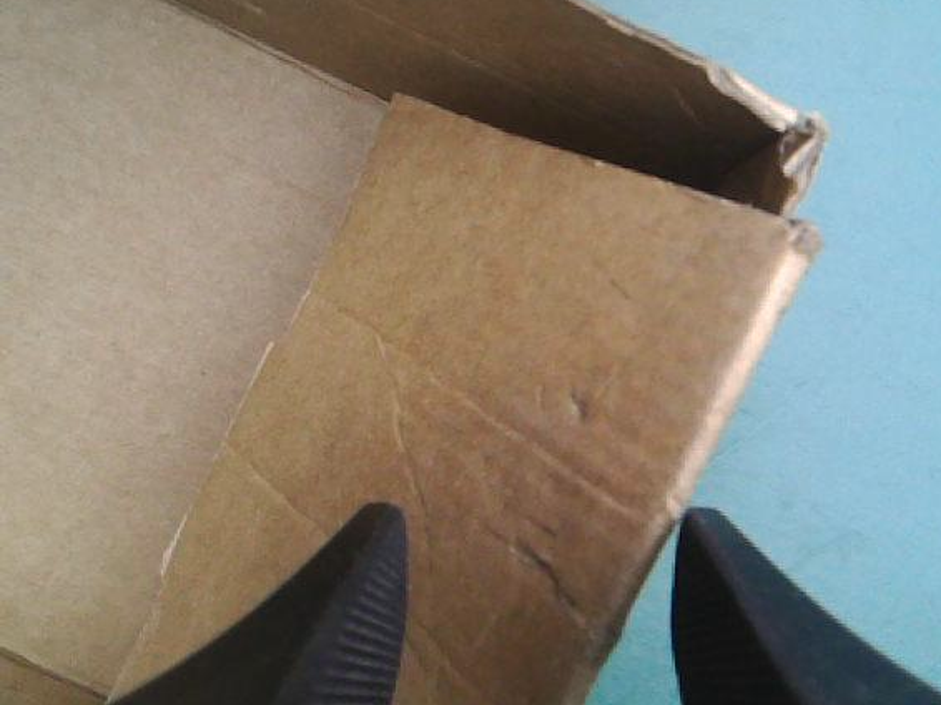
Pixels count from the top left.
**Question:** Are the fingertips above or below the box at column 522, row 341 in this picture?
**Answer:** below

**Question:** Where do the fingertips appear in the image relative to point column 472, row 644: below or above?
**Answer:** above

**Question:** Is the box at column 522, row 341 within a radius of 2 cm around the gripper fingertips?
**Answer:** no

